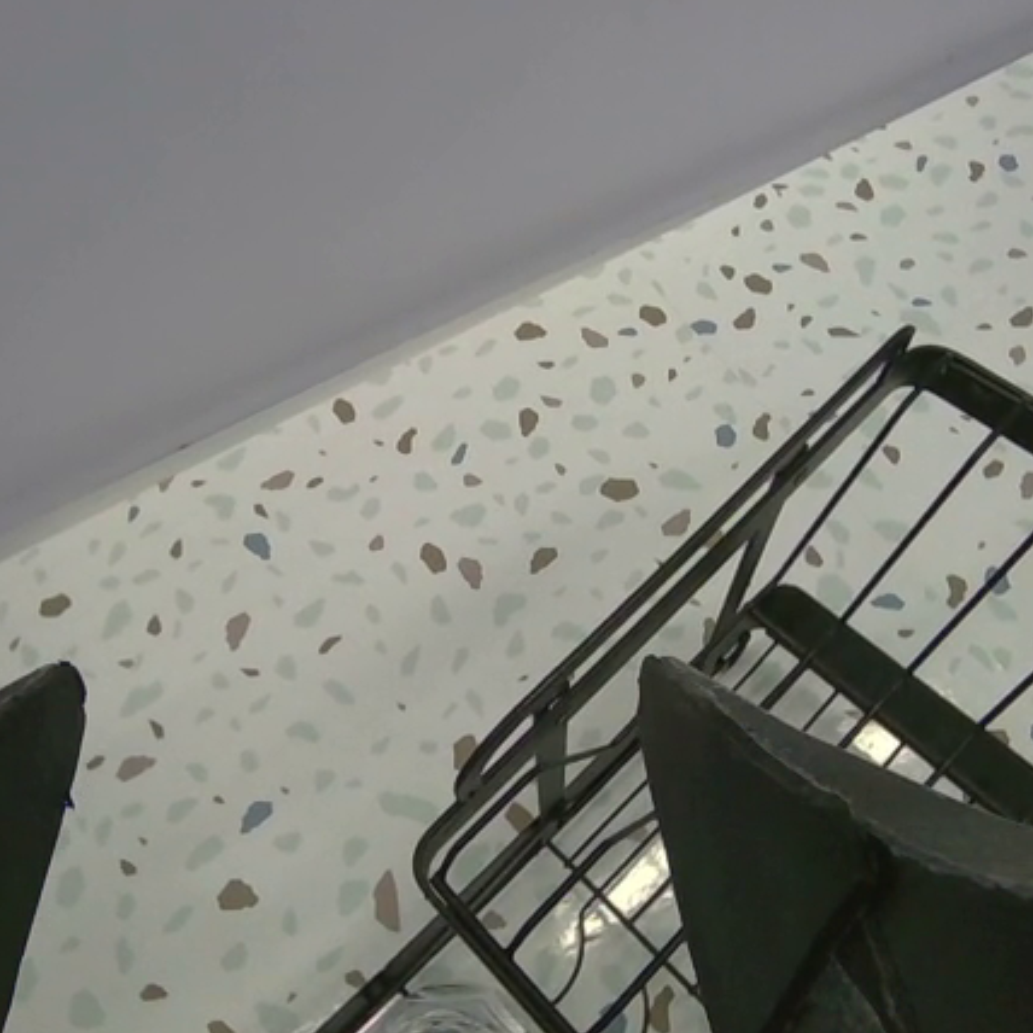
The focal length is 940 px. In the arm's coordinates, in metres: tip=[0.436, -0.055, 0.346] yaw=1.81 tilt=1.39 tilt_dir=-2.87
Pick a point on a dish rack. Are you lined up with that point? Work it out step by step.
Dish rack: at (689, 585)
Where the gripper would land, going straight down: (430, 806)
Offset right in the picture ≈ 0.067 m
Offset up in the picture ≈ 0.055 m
Picture right, in the arm's axes = (cos(yaw), sin(yaw)) = (cos(1.81), sin(1.81)) = (-0.237, 0.972)
Picture up, in the arm's axes = (-sin(yaw), cos(yaw)) = (-0.972, -0.237)
Move = offset right × picture right + offset up × picture up = 0.067 × (-0.237, 0.972) + 0.055 × (-0.972, -0.237) = (-0.069, 0.052) m
New position = tip + move = (0.436, -0.055) + (-0.069, 0.052) = (0.367, -0.003) m
Distance to move = √((-0.069)² + 0.052²) = 0.086 m
Lined up (within 0.02 m)? 0.086 ≥ 0.02, so no
